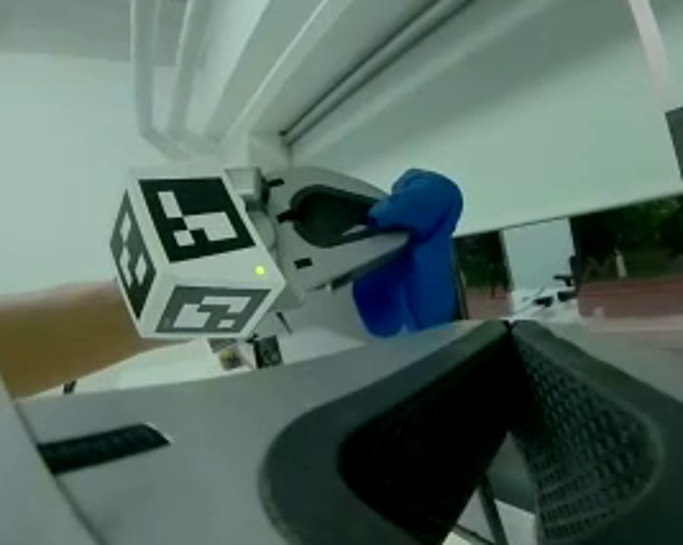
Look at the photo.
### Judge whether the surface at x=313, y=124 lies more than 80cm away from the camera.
Yes

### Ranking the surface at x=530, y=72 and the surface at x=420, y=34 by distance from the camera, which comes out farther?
surface at x=420, y=34

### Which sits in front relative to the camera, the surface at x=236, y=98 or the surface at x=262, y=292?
surface at x=262, y=292

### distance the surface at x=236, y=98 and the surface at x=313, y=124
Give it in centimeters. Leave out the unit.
53.1

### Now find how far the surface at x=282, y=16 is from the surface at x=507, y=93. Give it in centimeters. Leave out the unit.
93.4

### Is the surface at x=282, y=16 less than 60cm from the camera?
No

